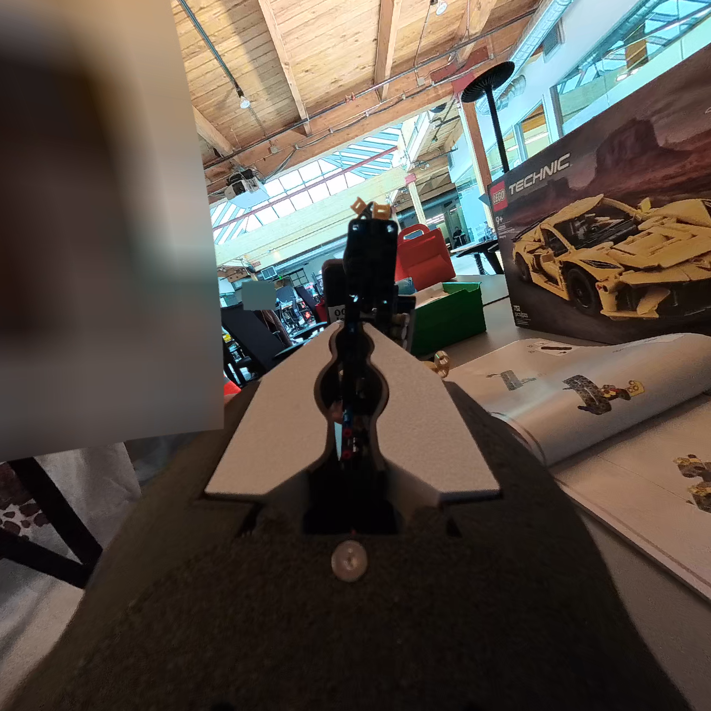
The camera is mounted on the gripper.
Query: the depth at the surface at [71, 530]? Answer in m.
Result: The surface at [71, 530] sits about 0.254 meters away.
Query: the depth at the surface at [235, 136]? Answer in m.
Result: The surface at [235, 136] sits about 4.420 meters away.
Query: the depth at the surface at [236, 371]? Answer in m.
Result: The surface at [236, 371] sits about 3.683 meters away.
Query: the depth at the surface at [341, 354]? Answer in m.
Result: The surface at [341, 354] sits about 0.132 meters away.
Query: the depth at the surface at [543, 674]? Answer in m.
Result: The surface at [543, 674] sits about 0.039 meters away.
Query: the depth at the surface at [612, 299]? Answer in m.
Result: The surface at [612, 299] sits about 0.361 meters away.
